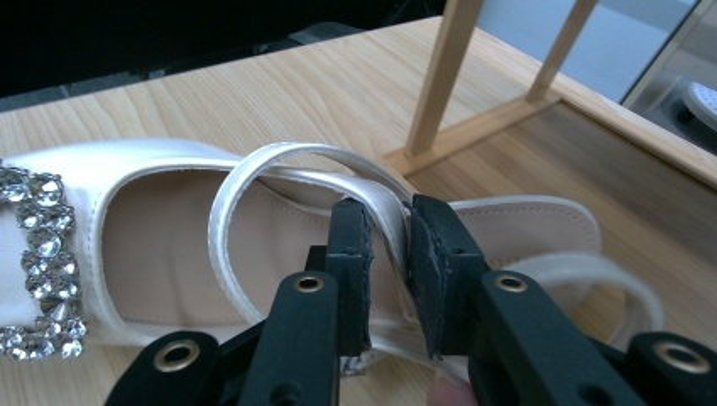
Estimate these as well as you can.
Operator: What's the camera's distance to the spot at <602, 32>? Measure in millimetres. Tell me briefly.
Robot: From where the picture was taken, the spot at <602, 32> is about 1104 mm away.
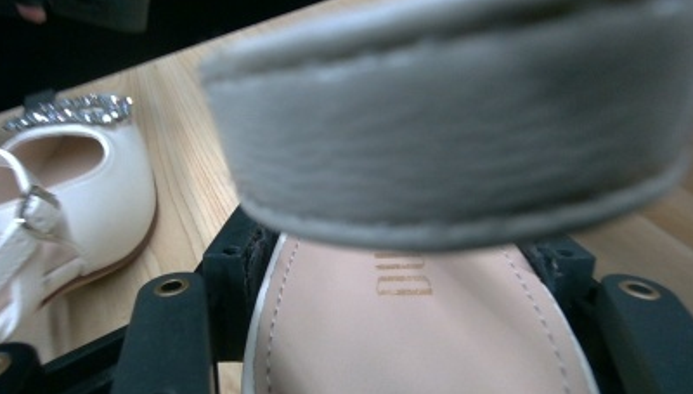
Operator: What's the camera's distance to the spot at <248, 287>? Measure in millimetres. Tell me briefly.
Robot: From where the picture was taken, the spot at <248, 287> is about 75 mm away.
